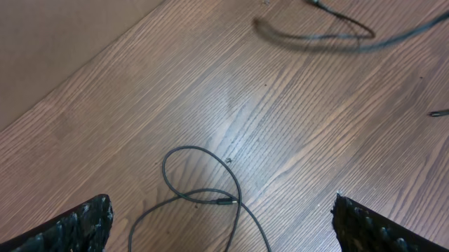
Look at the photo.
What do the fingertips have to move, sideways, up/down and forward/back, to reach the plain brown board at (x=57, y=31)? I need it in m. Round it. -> 0.25 m to the left, then 0.05 m up, then 0.29 m forward
